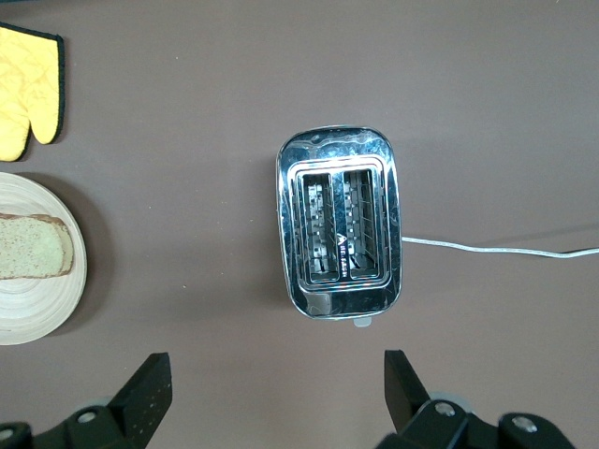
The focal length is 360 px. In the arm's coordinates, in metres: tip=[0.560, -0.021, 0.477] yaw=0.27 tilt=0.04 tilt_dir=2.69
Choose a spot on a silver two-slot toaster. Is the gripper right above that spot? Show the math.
Silver two-slot toaster: at (340, 226)
Where the gripper would land: (299, 251)
Gap right in the image ~ 0.052 m
Gap up in the image ~ 0.031 m
Image right, in the arm's axes = (cos(yaw), sin(yaw)) = (cos(0.27), sin(0.27)) = (0.964, 0.267)
Image up, in the arm's axes = (-sin(yaw), cos(yaw)) = (-0.267, 0.964)
Move = gap right * image right + gap up * image up = 0.052 * (0.964, 0.267) + 0.031 * (-0.267, 0.964) = (0.042, 0.044) m
Goal = tip + move = (0.560, -0.021) + (0.042, 0.044) = (0.602, 0.023) m
Distance to move = sqrt(0.042**2 + 0.044**2) = 0.061 m
Lined up (within 0.02 m)? 0.061 >= 0.02, so no
